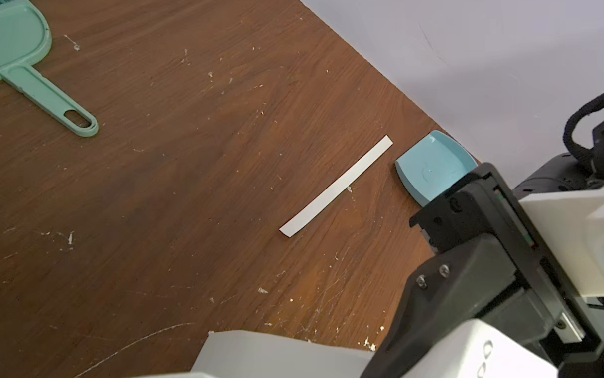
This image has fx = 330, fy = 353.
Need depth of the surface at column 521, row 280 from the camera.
5 in
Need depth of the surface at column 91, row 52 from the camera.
16 in
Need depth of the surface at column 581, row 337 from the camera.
5 in
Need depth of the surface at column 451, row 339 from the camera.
4 in
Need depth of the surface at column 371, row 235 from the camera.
16 in
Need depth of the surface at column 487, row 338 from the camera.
4 in
